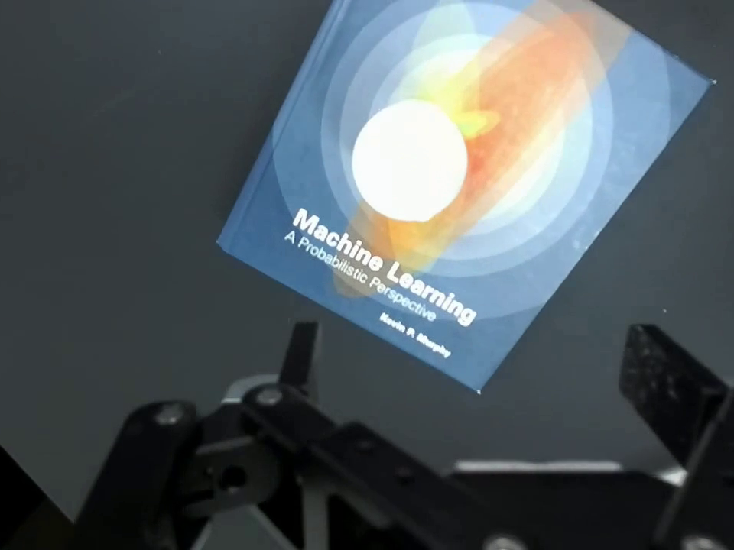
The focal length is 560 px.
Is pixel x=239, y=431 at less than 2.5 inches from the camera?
no
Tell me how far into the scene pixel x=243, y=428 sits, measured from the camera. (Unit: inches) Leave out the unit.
4.3
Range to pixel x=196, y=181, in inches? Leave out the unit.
16.0
